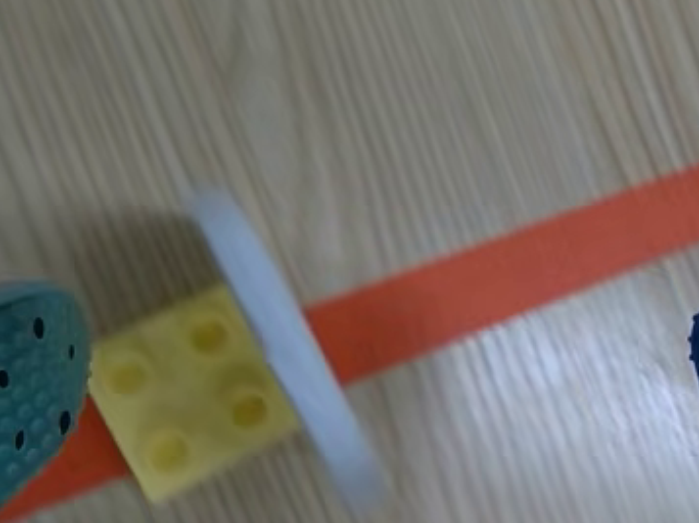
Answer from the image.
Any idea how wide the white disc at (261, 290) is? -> Approx. 1.2 centimeters.
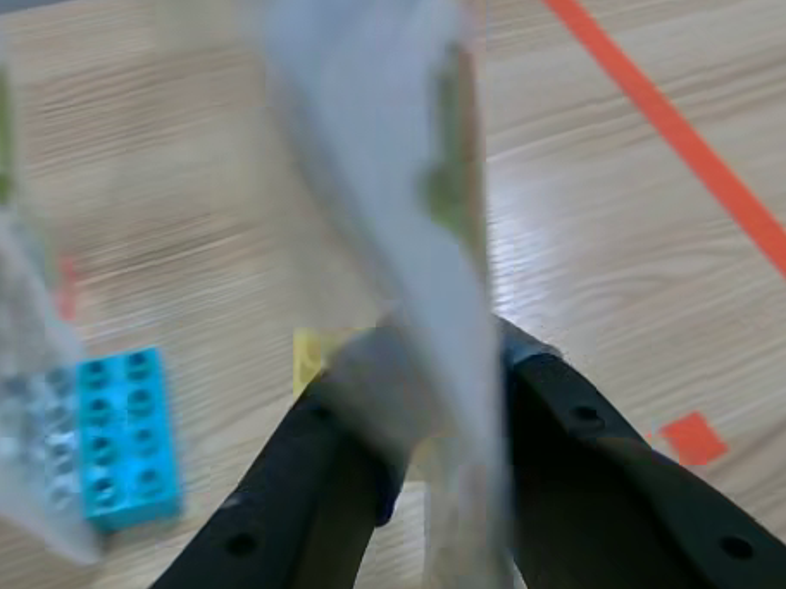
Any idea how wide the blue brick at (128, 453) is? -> Approx. 3.0 centimeters.
